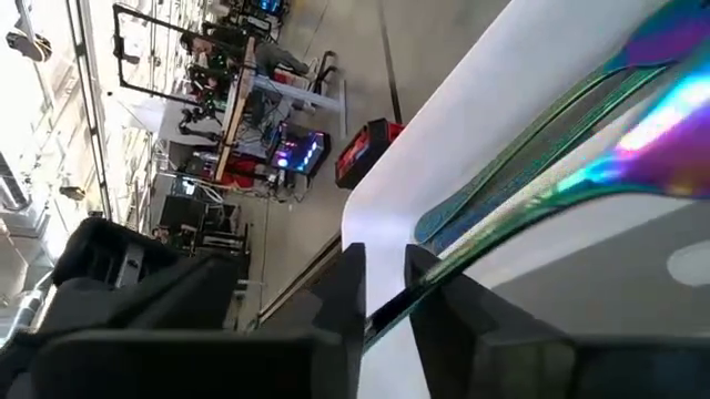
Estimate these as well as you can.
Question: What is the separation between the fingertips and the rainbow spoon at (667,38)? Roughly is fine. Tell me briefly.
Answer: The rainbow spoon at (667,38) lies roughly 0.12 meters from the fingertips.

